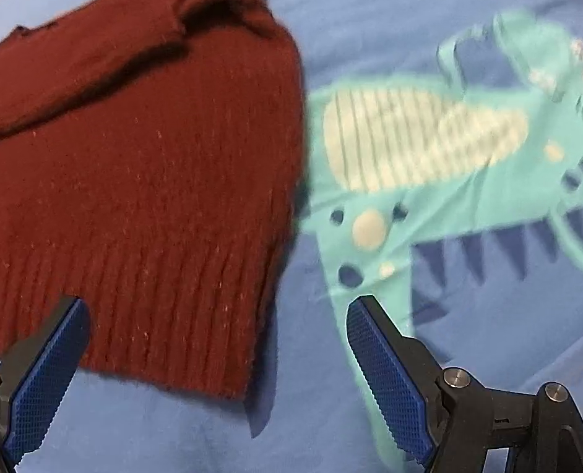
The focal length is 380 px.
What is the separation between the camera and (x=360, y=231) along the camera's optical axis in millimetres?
198

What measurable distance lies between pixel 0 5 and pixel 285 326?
0.909 m

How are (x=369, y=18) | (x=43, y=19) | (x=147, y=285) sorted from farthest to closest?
(x=43, y=19)
(x=369, y=18)
(x=147, y=285)

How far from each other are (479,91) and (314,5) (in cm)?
16.7

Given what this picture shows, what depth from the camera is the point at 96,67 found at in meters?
0.260

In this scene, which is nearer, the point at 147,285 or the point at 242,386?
the point at 242,386

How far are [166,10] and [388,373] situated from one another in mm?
310

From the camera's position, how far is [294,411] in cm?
16.8

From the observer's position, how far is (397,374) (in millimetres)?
84

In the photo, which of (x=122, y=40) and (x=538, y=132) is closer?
(x=538, y=132)

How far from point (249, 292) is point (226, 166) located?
8.2 centimetres

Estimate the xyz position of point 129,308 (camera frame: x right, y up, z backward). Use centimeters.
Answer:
(-8.4, -4.0, -18.7)

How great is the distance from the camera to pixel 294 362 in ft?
0.583

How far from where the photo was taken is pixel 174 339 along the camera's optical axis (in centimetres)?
17.7

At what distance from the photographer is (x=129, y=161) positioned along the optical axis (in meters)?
0.230

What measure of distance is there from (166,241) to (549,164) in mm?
235

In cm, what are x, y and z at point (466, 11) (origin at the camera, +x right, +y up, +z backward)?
(16.2, 18.4, -26.4)

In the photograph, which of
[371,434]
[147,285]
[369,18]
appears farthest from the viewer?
[369,18]

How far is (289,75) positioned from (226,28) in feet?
0.305

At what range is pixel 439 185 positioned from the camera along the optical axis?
20.1cm

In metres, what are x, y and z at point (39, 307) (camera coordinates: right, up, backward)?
(-0.151, -0.048, -0.195)

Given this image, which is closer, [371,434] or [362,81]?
[371,434]

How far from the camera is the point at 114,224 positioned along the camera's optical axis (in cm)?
21.4
